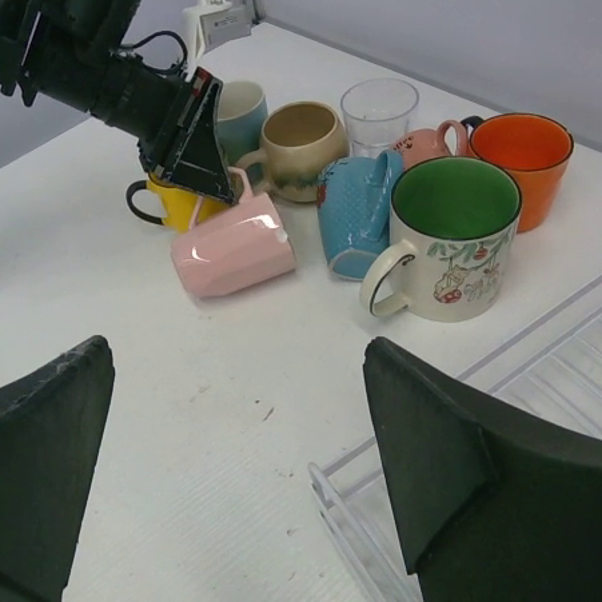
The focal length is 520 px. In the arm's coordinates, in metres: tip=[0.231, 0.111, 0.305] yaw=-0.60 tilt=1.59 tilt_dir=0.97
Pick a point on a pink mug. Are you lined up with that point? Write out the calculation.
Pink mug: pixel (231, 254)
Where the gripper would land, going straight down: (325, 571)
Error right in the image: about -0.059 m
Error up in the image: about 0.266 m
Image right, in the arm's axes = (cos(yaw), sin(yaw)) = (cos(-0.60), sin(-0.60)) = (0.825, -0.565)
Image up, in the arm's axes = (-sin(yaw), cos(yaw)) = (0.565, 0.825)
Move = error right * image right + error up * image up = -0.059 * (0.825, -0.565) + 0.266 * (0.565, 0.825) = (0.102, 0.253) m
Goal = tip + move = (0.231, 0.111) + (0.102, 0.253) = (0.333, 0.364) m
Distance to move = sqrt(0.102^2 + 0.253^2) = 0.273 m
Lined up (within 0.02 m)? 0.273 >= 0.02, so no
